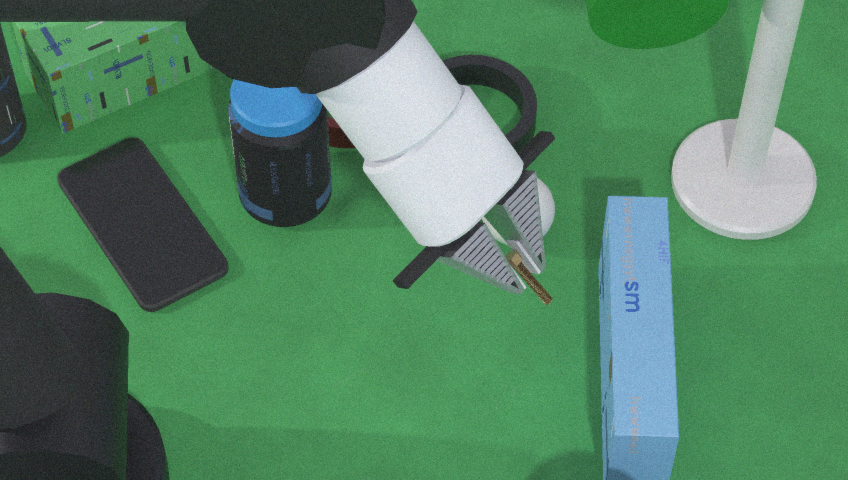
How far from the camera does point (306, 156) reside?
134.9cm

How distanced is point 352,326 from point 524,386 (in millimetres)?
130

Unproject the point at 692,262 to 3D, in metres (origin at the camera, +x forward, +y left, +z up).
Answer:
(1.397, -0.194, -0.016)

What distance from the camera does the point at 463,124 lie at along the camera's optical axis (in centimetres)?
106.7

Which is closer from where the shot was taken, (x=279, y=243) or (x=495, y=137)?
(x=495, y=137)

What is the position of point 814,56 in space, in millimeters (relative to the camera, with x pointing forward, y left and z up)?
(1510, -305, 143)

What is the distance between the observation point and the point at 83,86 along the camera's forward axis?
56.54 inches

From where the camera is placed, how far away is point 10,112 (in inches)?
55.96

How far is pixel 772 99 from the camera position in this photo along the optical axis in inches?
52.70

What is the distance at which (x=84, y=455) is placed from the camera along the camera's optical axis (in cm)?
114.5

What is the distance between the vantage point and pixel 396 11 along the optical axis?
1028 mm

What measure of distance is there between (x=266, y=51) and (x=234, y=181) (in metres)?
0.429

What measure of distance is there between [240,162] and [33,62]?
19.4cm

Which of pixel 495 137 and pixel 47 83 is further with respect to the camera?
pixel 47 83

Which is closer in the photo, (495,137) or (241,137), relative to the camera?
(495,137)

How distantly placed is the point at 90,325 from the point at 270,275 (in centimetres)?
21.6

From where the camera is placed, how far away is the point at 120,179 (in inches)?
56.27

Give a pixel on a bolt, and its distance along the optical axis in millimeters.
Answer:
[526, 274], 1121 millimeters
